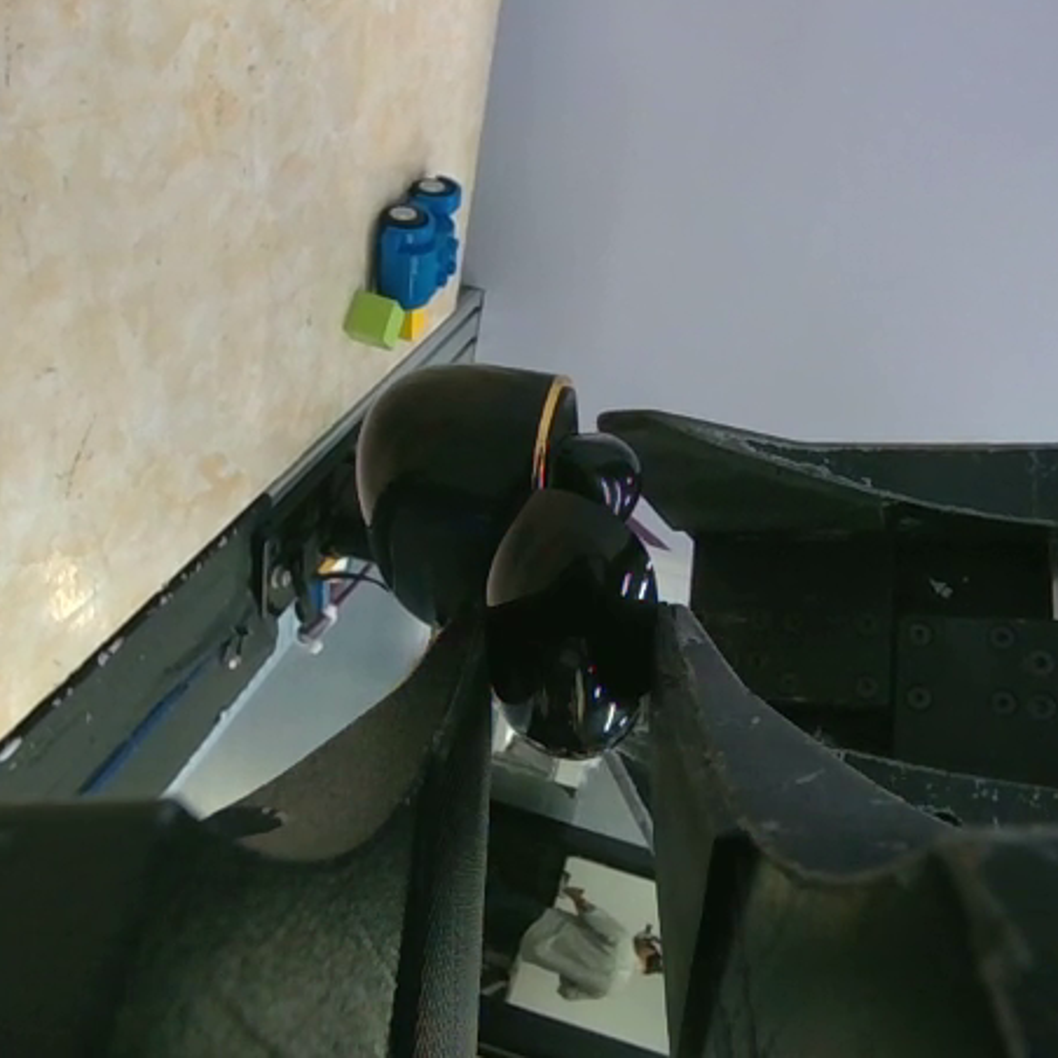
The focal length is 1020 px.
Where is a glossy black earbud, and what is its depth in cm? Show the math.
Position in the image: (569, 619)
Endpoints: (565, 757), (576, 495)
Span in the image = sqrt((576 - 565)^2 + (757 - 495)^2) = 262 px
Physical span ≈ 3.5 cm
Distance = focal length * physical span / span in the image = 1020 * 3.5 / 262 = 13.6 cm
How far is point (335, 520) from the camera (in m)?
0.637
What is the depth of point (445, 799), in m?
0.084
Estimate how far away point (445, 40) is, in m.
0.634
